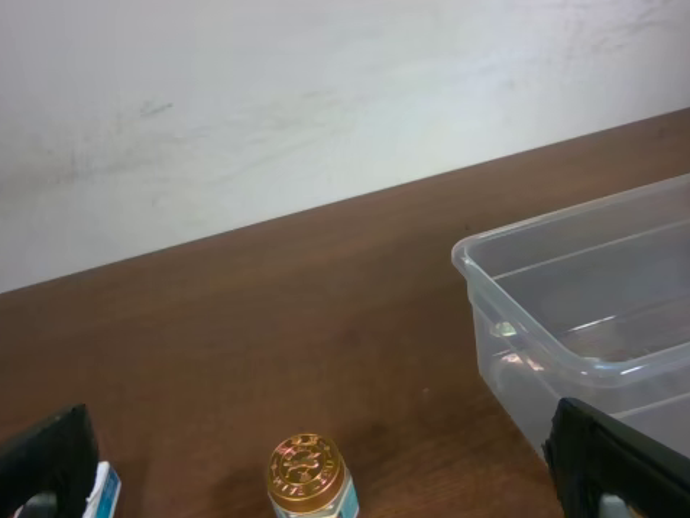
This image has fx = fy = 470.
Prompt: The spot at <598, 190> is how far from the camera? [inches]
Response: It's roughly 21.2 inches from the lens.

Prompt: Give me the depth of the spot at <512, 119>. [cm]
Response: It's 65.3 centimetres away.

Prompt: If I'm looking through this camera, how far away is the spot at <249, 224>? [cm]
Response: 62.0 centimetres.

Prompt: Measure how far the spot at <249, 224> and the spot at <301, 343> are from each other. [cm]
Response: I'd say 27.1 centimetres.

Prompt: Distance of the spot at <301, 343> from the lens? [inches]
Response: It's roughly 15.4 inches from the lens.

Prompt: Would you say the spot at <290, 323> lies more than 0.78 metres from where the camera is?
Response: No

